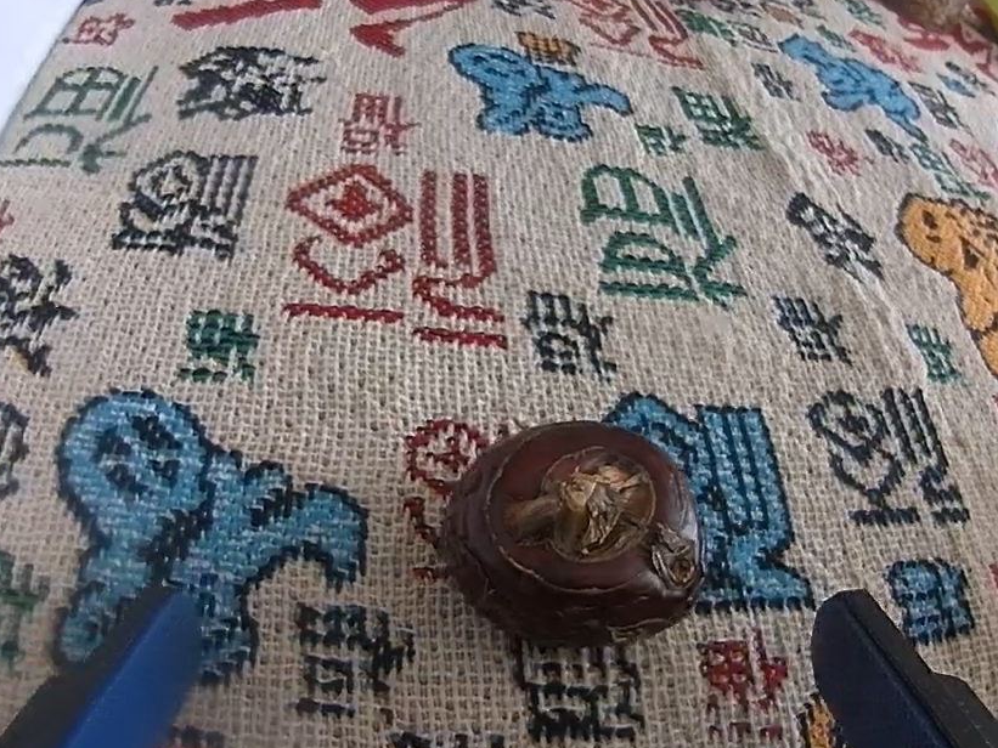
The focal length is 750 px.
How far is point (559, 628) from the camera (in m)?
0.112
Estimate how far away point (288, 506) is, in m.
0.130
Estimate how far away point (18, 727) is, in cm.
6.5
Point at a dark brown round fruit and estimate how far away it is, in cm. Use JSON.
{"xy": [570, 539], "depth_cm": 11.3}
